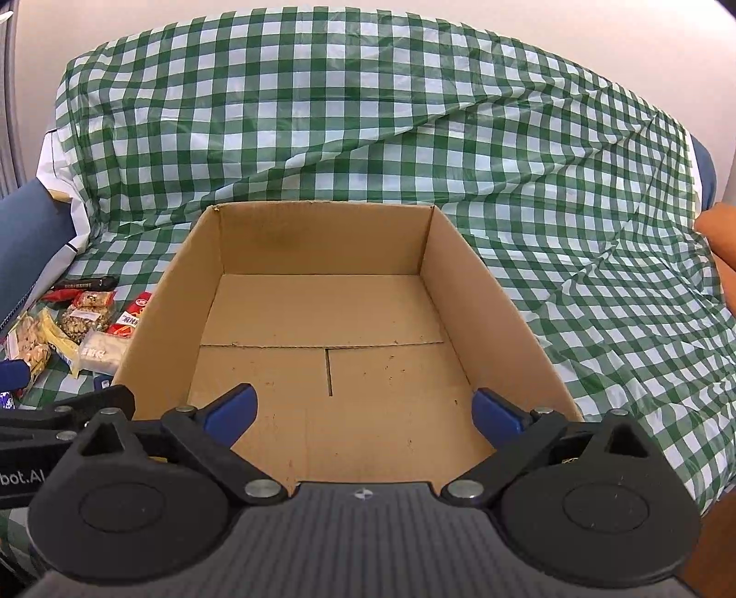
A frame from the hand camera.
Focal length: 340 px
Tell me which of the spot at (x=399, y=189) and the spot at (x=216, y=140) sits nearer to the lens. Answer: spot at (x=216, y=140)
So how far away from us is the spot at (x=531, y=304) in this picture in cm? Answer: 49.0
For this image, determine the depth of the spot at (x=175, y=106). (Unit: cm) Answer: 48.0
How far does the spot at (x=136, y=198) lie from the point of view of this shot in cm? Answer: 54.2
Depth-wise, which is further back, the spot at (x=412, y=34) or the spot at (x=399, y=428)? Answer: spot at (x=412, y=34)
